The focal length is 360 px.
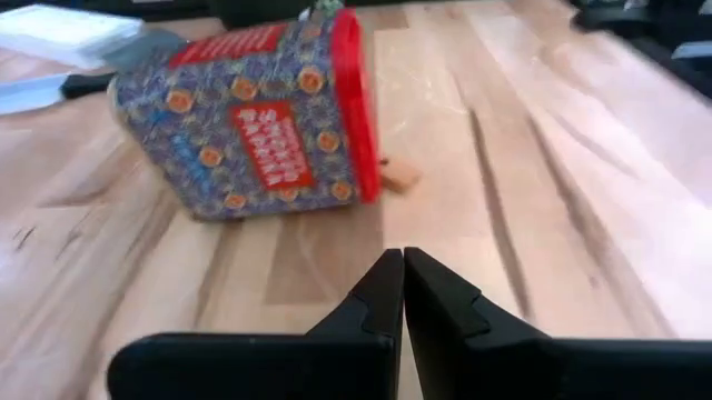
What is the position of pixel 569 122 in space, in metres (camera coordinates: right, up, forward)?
(0.126, 0.049, 0.216)

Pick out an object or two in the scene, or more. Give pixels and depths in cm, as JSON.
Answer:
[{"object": "small wood block", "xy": [402, 172], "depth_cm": 18.1}, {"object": "table", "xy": [323, 250], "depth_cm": 15.2}]

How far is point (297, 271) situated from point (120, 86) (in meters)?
0.088

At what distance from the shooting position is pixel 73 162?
0.216 meters

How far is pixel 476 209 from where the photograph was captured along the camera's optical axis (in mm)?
165

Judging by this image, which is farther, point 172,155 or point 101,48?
point 101,48

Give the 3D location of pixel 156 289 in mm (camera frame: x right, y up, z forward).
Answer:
(-80, -34, 141)

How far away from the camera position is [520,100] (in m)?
0.242

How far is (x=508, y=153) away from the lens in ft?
0.643

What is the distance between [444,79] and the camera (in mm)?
274

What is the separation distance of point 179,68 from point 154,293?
86 millimetres

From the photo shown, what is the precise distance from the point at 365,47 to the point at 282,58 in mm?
252

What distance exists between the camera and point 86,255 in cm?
15.8

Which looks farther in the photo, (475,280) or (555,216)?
(555,216)

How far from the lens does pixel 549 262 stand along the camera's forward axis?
0.459ft

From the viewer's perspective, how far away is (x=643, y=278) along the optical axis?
13.2 cm

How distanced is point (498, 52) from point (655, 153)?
0.536 ft

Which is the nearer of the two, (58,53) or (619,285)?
(619,285)
